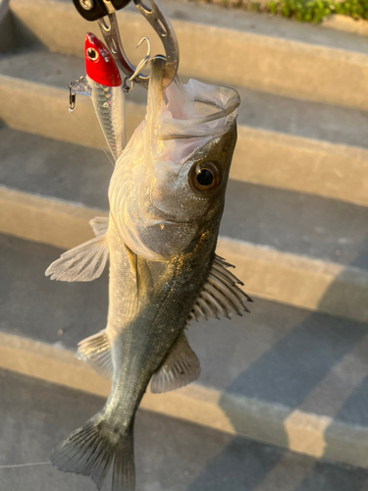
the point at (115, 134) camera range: 0.329 m
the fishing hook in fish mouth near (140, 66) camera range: 0.287 m
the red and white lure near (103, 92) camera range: 0.312 m
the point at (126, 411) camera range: 0.463 m
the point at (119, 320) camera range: 0.437 m
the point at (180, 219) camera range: 0.363 m
